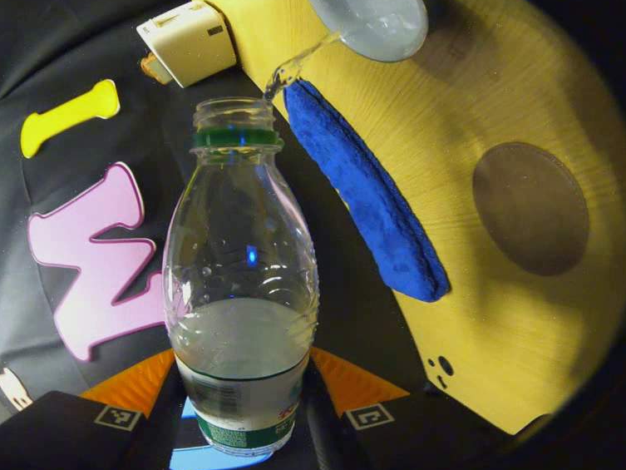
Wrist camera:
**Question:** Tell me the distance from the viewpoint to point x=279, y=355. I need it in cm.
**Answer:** Around 9.1 cm.

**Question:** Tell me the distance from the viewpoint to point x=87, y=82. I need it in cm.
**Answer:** Around 40.3 cm.

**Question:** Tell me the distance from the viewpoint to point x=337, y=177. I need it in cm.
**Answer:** Around 40.2 cm.

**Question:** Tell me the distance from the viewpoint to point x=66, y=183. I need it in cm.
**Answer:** Around 37.2 cm.

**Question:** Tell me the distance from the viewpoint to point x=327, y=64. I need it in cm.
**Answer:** Around 22.0 cm.

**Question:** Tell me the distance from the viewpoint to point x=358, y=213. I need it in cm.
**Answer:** Around 38.5 cm.

